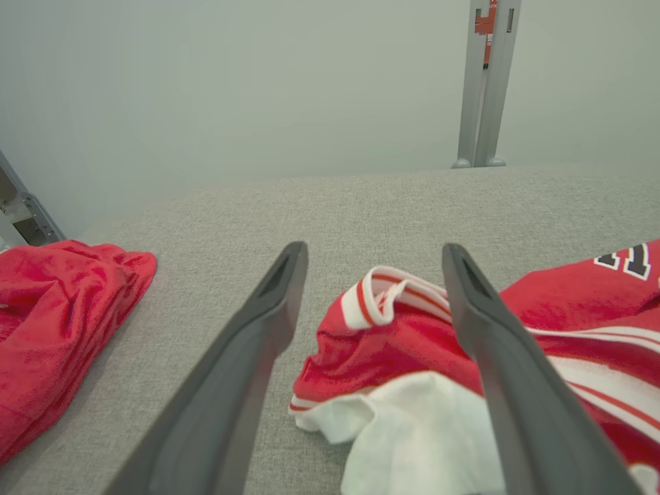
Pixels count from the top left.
Which has more distance from the camera: pixel [60, 170] or pixel [650, 321]? Pixel [60, 170]
Tell me the distance between pixel [483, 36] and pixel [633, 68]. In mm, please. 282 mm
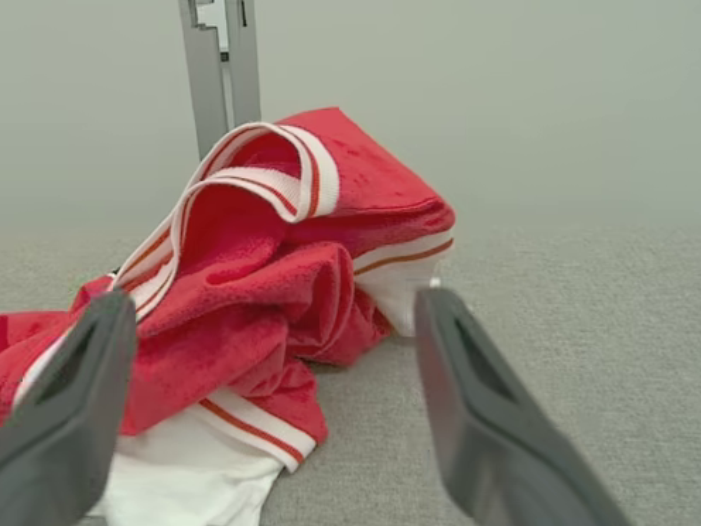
Which has more distance from the camera: pixel [105, 166] or pixel [187, 311]? Pixel [105, 166]
Tell me the distance between pixel [151, 122] and pixel [676, 248]. In mm, please. 567 mm
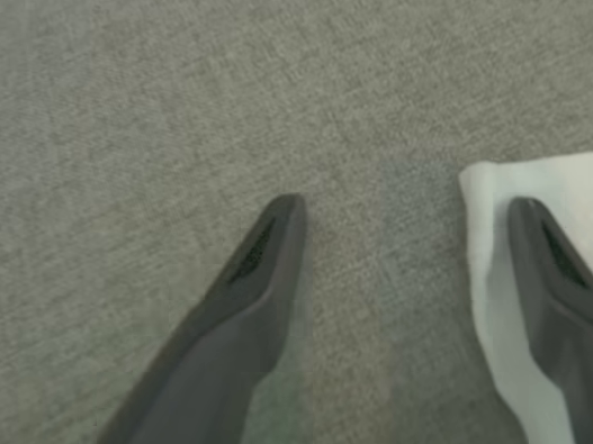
Tell me the distance between pixel [113, 136] and pixel [213, 116]. In mm, please. 20 mm
